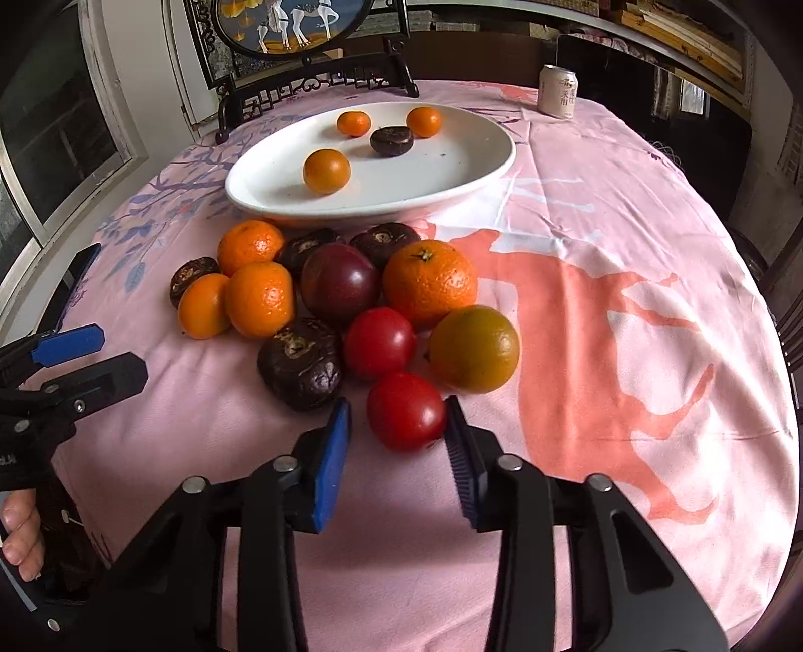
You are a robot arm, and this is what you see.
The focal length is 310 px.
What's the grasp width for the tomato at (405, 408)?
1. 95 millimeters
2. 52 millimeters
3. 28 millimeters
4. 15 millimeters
3
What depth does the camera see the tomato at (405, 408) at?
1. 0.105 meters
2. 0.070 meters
1
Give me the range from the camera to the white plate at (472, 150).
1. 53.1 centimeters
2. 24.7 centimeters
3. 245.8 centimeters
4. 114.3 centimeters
2
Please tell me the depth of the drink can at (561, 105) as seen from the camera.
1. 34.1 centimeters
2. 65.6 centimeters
1
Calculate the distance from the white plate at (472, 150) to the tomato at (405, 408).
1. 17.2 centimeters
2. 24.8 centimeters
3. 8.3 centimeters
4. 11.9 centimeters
2
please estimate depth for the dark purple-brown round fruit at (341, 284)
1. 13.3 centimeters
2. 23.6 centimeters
1
